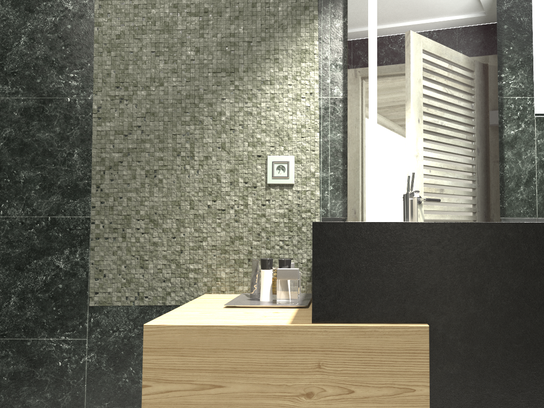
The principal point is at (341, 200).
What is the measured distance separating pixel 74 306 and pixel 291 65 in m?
1.47

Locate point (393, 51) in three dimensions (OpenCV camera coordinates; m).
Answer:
(0.24, -0.67, 2.10)

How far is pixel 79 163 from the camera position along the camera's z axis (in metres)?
2.13

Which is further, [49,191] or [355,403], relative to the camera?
[49,191]

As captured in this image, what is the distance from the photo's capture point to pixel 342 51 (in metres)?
2.15

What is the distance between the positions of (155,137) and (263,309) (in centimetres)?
99

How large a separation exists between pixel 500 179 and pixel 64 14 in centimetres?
216

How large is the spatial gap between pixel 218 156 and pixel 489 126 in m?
1.23

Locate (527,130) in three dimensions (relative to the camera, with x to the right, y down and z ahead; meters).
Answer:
(0.85, -0.32, 2.13)

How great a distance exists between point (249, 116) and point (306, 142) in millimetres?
289

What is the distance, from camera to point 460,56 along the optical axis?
2098 millimetres

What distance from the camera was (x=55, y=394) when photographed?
2.07m

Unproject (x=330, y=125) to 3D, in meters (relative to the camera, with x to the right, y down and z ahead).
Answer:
(-0.05, -0.34, 2.13)

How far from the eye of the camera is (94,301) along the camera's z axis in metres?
2.09

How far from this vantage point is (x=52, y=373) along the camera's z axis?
2079 mm

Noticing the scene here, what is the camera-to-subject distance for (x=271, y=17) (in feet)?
7.08

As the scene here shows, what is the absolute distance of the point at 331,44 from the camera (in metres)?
2.15

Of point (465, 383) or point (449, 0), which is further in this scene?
point (449, 0)

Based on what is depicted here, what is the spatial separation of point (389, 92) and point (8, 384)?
2152 millimetres

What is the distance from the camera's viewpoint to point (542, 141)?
6.97 ft
